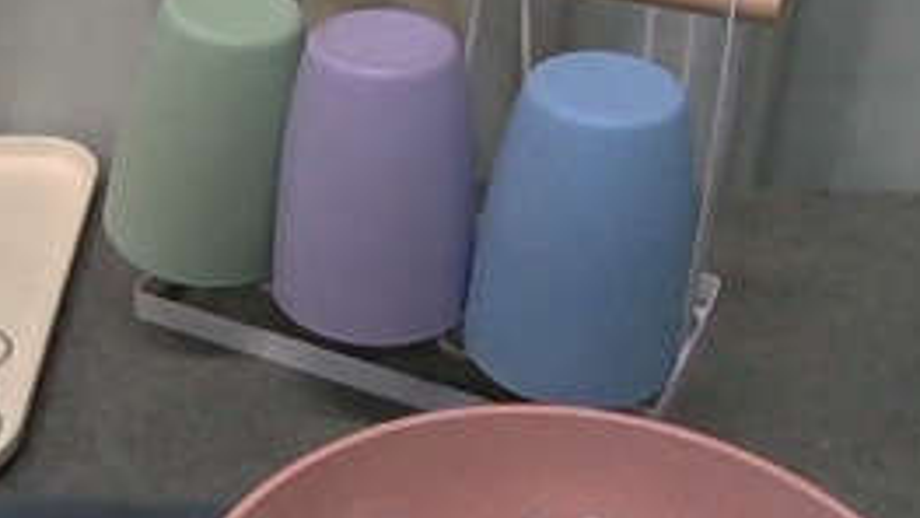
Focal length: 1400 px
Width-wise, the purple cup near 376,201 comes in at 71 millimetres.
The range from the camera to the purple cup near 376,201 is 493 millimetres.
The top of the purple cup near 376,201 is 162 millimetres above the table.
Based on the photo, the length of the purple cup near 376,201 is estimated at 123 millimetres.
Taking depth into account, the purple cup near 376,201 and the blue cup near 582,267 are 76 millimetres apart.
